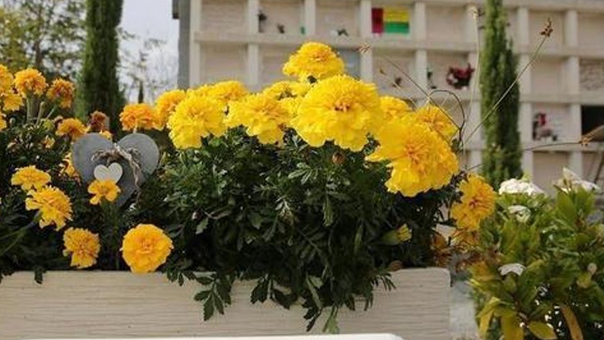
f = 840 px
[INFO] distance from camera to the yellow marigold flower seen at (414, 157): 733 mm
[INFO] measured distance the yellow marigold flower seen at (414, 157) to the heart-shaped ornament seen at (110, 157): 330 mm
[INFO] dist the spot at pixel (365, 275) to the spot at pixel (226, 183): 162 mm
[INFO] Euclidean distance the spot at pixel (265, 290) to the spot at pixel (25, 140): 333 mm
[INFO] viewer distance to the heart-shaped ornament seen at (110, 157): 883 mm
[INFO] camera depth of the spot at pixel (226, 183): 836 mm
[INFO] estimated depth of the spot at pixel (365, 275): 809 mm
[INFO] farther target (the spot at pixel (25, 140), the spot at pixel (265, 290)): the spot at pixel (25, 140)
